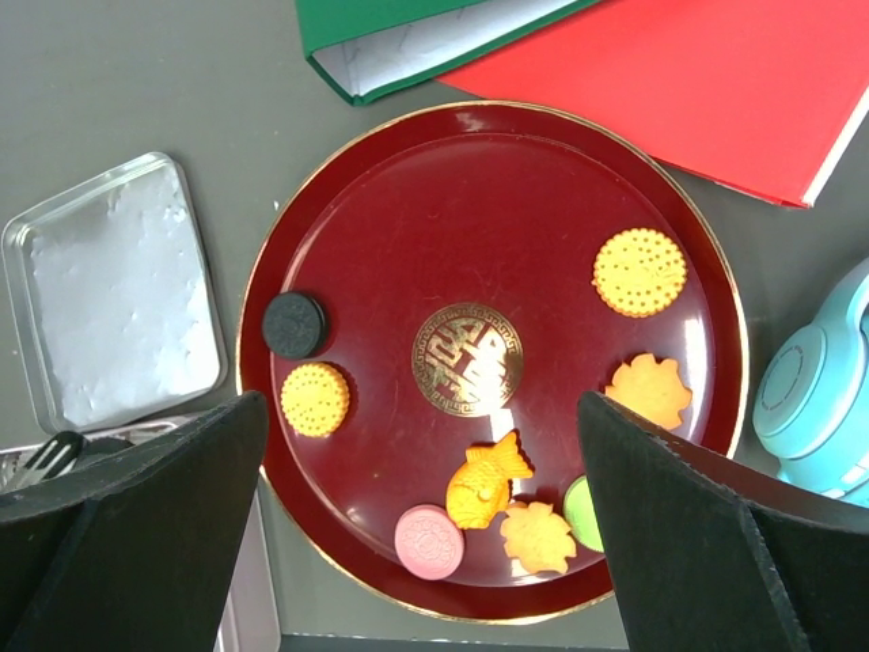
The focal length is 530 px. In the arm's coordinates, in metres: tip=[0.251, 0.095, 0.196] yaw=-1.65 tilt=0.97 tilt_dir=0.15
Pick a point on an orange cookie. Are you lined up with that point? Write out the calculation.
Orange cookie: at (646, 386)
Spot straight below the gripper: (516, 383)
Error right in the image ≈ 0.071 m
Error up in the image ≈ 0.000 m
Image right, in the arm's axes = (cos(yaw), sin(yaw)) = (cos(-1.65), sin(-1.65)) = (-0.079, -0.997)
Image up, in the arm's axes = (-sin(yaw), cos(yaw)) = (0.997, -0.079)
Move = error right * image right + error up * image up = 0.071 * (-0.079, -0.997) + 0.000 * (0.997, -0.079) = (-0.006, -0.071) m
Target = tip + move = (0.251, 0.095) + (-0.006, -0.071) = (0.245, 0.024) m
Distance to move = sqrt((-0.006)^2 + (-0.071)^2) = 0.071 m
Lined up (within 0.02 m)? 0.071 >= 0.02, so no
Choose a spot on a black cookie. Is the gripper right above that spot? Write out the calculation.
Black cookie: at (293, 322)
Spot straight below the gripper: (516, 383)
Error right in the image ≈ -0.143 m
Error up in the image ≈ 0.038 m
Image right, in the arm's axes = (cos(yaw), sin(yaw)) = (cos(-1.65), sin(-1.65)) = (-0.079, -0.997)
Image up, in the arm's axes = (-sin(yaw), cos(yaw)) = (0.997, -0.079)
Move = error right * image right + error up * image up = -0.143 * (-0.079, -0.997) + 0.038 * (0.997, -0.079) = (0.049, 0.140) m
Target = tip + move = (0.251, 0.095) + (0.049, 0.140) = (0.300, 0.235) m
Distance to move = sqrt(0.049^2 + 0.140^2) = 0.148 m
Lined up (within 0.02 m)? 0.148 >= 0.02, so no
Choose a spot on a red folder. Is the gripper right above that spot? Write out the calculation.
Red folder: at (743, 94)
Spot straight below the gripper: (516, 383)
Error right in the image ≈ 0.119 m
Error up in the image ≈ 0.148 m
Image right, in the arm's axes = (cos(yaw), sin(yaw)) = (cos(-1.65), sin(-1.65)) = (-0.079, -0.997)
Image up, in the arm's axes = (-sin(yaw), cos(yaw)) = (0.997, -0.079)
Move = error right * image right + error up * image up = 0.119 * (-0.079, -0.997) + 0.148 * (0.997, -0.079) = (0.138, -0.130) m
Target = tip + move = (0.251, 0.095) + (0.138, -0.130) = (0.389, -0.035) m
Distance to move = sqrt(0.138^2 + (-0.130)^2) = 0.190 m
Lined up (within 0.02 m)? 0.190 >= 0.02, so no
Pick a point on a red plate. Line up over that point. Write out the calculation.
Red plate: at (478, 207)
Spot straight below the gripper: (516, 383)
Error right in the image ≈ -0.023 m
Error up in the image ≈ 0.108 m
Image right, in the arm's axes = (cos(yaw), sin(yaw)) = (cos(-1.65), sin(-1.65)) = (-0.079, -0.997)
Image up, in the arm's axes = (-sin(yaw), cos(yaw)) = (0.997, -0.079)
Move = error right * image right + error up * image up = -0.023 * (-0.079, -0.997) + 0.108 * (0.997, -0.079) = (0.109, 0.014) m
Target = tip + move = (0.251, 0.095) + (0.109, 0.014) = (0.360, 0.109) m
Distance to move = sqrt(0.109^2 + 0.014^2) = 0.110 m
Lined up already (within 0.02 m)? 0.110 >= 0.02, so no
